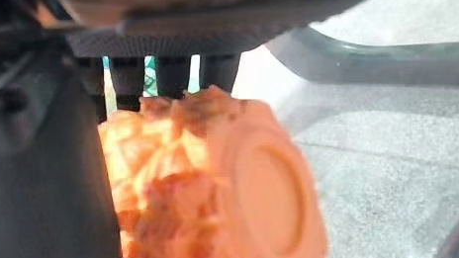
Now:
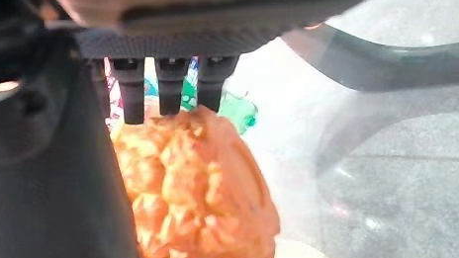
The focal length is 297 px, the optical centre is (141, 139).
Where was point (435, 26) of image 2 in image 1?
[386, 25]
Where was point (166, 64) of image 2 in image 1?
on the gripper
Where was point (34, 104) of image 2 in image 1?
on the gripper
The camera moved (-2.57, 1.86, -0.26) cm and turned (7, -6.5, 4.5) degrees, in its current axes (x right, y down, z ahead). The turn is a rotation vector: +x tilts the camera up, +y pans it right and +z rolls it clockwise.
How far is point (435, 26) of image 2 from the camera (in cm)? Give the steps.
Same point in image 1: (386, 25)
Lens distortion: small
With the camera's turn undone = (386, 25) rotated by (-7, 6.5, -4.5) degrees = (426, 34)
Parallax in x = 426 − 435 = -9 px, too small to triangulate
Estimated depth ≈ 54.4 cm
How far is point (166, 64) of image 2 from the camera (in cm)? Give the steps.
Same point in image 1: it moves with the camera, so can't triangulate
Estimated depth ≈ 11.3 cm
